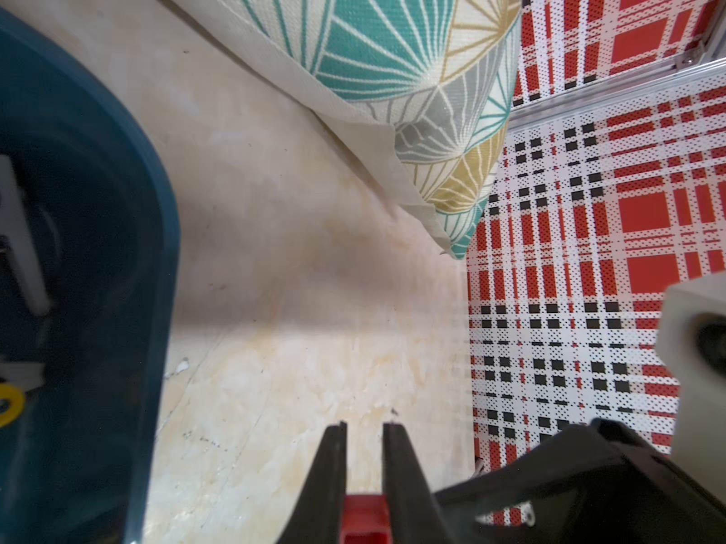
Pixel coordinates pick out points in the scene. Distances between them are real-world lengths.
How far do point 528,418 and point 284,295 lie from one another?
0.649 meters

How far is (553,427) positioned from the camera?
62.8 centimetres

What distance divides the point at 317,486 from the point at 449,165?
0.761 ft

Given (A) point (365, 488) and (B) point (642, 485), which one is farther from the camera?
(A) point (365, 488)

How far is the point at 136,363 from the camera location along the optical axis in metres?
0.099

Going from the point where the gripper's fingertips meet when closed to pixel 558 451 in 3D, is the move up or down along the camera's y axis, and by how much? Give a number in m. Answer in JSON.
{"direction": "down", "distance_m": 0.018}

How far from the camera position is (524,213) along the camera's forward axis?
0.719 metres

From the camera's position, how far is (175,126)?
0.569 ft

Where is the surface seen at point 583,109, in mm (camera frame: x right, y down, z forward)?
(486, -338, 671)

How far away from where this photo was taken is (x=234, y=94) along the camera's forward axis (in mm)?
208

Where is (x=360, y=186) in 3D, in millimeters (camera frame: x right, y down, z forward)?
(-3, -89, 339)

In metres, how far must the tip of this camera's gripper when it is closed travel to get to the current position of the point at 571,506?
0.093

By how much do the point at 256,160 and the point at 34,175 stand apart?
12.3 centimetres

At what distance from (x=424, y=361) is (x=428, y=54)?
376 mm

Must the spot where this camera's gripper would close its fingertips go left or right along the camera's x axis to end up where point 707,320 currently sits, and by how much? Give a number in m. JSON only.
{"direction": "right", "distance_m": 0.101}

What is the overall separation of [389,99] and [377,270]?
203mm

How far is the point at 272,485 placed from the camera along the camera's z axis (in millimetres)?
213

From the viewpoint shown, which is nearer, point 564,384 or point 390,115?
point 390,115

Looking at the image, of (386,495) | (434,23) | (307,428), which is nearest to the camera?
(386,495)

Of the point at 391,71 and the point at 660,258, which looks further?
the point at 660,258

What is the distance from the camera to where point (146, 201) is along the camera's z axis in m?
0.105

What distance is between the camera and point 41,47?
8.1 centimetres

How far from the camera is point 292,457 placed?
0.230 m

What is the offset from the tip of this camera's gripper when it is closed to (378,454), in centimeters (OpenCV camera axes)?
(1.7, 13.3, 23.3)

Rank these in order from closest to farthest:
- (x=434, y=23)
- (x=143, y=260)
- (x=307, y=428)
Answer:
(x=143, y=260), (x=434, y=23), (x=307, y=428)

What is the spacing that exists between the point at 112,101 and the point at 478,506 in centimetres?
17.5

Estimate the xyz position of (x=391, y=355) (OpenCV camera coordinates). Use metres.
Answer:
(0.034, 0.094, 0.370)
